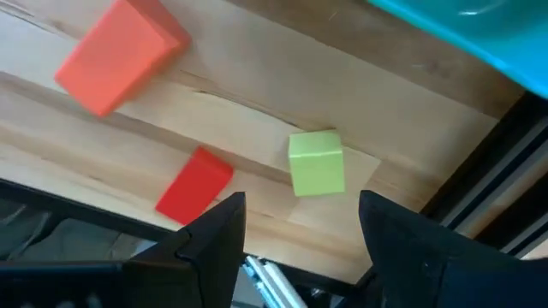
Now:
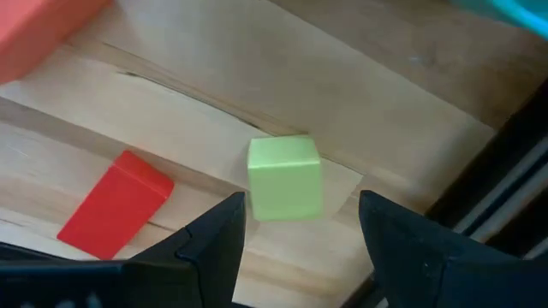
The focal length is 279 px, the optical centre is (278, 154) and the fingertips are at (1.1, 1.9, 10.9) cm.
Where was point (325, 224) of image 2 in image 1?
[351, 200]
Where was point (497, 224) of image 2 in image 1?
[506, 198]
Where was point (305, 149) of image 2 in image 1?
[331, 141]
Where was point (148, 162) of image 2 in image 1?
[214, 154]
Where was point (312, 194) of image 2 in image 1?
[336, 175]
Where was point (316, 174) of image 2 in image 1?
[340, 161]
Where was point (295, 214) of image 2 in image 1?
[324, 190]
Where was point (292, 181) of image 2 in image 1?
[321, 165]
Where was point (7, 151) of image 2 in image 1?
[121, 148]
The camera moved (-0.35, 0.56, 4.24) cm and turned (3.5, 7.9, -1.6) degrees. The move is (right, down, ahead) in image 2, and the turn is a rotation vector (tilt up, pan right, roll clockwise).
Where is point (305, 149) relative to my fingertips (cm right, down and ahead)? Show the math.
Same point in image 1: (331, 141)
Lens distortion: small
Corrected for the turn = (331, 141) rotated by (-3.5, -7.9, 1.6) degrees = (292, 159)
Disparity in x = 292 − 305 = -13 px
Pixels from centre = 292 − 278 = 14 px
Depth = (focal length × move right − pixels from centre × move ahead) ÷ disparity = (279 × (-0.35) − 14 × 4.24) ÷ (-13) = (-97.65 − 59.36) ÷ (-13) = -157.01 ÷ (-13) = 12.1 cm
Right of the camera = (x − centre x) × depth ÷ focal length = (305 − 278) × 12.1 ÷ 279 = 1.2 cm
Down from the camera = (y − centre y) × depth ÷ focal length = (149 − 154) × 12.1 ÷ 279 = -0.2 cm
From the fingertips = (right, down, depth) − fingertips = (1.2, -0.2, 12.1) − (1.1, 1.9, 10.9) = (0.1, -2.1, 1.2) cm
Would closing now pinch that exact spot? no
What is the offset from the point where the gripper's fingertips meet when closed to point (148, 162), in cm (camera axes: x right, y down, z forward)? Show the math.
Same point in image 1: (214, 154)
Lens distortion: small
Corrected for the turn = (214, 154) rotated by (-3.5, -7.9, 1.6) degrees = (172, 169)
Disparity in x = 172 − 148 = 24 px
Pixels from centre = 172 − 278 = -106 px
Depth = (focal length × move right − pixels from centre × move ahead) ÷ disparity = (279 × (-0.35) − (-106) × 4.24) ÷ 24 = (-97.65 − (-449.44)) ÷ 24 = 351.79 ÷ 24 = 14.7 cm
Right of the camera = (x − centre x) × depth ÷ focal length = (148 − 278) × 14.7 ÷ 279 = -6.8 cm
Down from the camera = (y − centre y) × depth ÷ focal length = (162 − 154) × 14.7 ÷ 279 = 0.4 cm
From the fingertips = (right, down, depth) − fingertips = (-6.8, 0.4, 14.7) − (1.1, 1.9, 10.9) = (-7.9, -1.5, 3.8) cm
Would closing now pinch that exact spot? no
